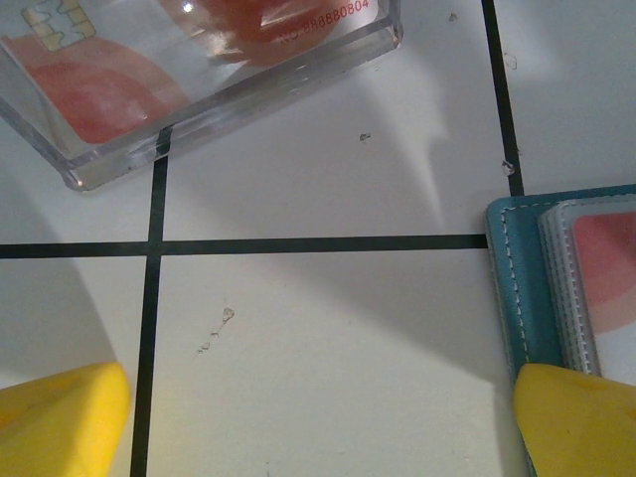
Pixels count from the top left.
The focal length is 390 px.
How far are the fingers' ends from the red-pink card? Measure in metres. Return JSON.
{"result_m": 0.079}

